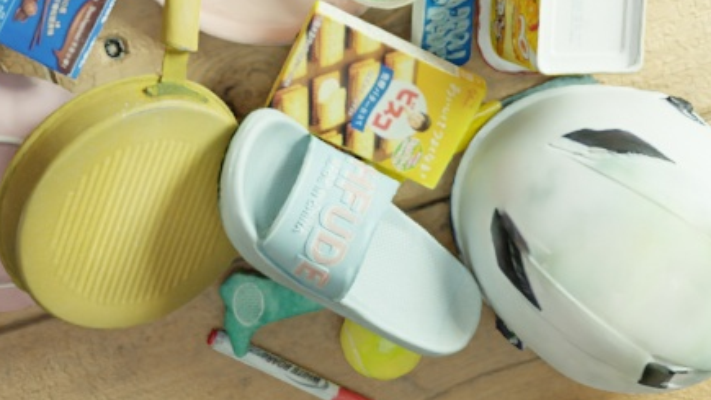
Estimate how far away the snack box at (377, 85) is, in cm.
109.0
